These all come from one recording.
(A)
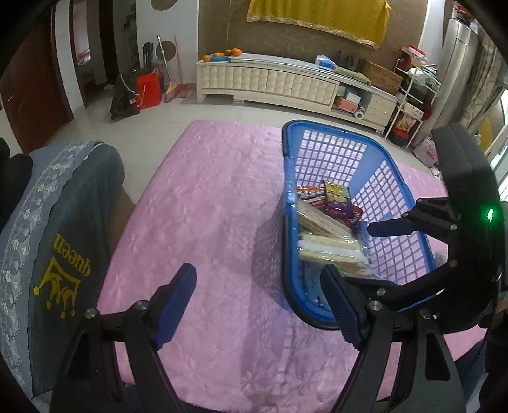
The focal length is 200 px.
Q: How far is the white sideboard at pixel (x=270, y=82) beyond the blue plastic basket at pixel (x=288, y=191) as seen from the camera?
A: 105.4 cm
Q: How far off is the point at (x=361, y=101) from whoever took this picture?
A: 127.8 cm
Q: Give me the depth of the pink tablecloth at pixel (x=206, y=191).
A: 32.2 cm
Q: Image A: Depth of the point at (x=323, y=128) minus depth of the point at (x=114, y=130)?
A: -89.8 cm
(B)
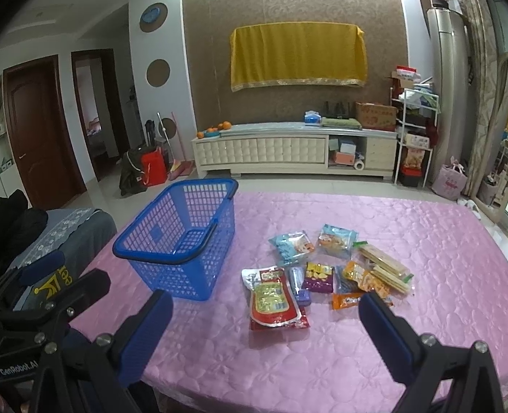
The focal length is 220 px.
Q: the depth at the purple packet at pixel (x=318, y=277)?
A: 35.4 cm
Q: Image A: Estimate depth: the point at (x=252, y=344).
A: 19.6 cm
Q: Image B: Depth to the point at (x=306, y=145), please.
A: 163.1 cm
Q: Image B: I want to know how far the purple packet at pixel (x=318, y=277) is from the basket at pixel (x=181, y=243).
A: 32.5 cm
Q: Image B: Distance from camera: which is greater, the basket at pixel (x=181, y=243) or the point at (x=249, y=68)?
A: the point at (x=249, y=68)
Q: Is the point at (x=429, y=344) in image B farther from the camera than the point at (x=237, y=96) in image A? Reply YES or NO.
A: NO
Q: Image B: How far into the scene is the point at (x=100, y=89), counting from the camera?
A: 264.7 cm
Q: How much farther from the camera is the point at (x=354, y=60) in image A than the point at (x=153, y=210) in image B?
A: 71.1 cm
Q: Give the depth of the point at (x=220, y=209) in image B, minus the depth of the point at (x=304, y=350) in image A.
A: 18.9 cm
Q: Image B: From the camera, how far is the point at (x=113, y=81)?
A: 256.3 cm
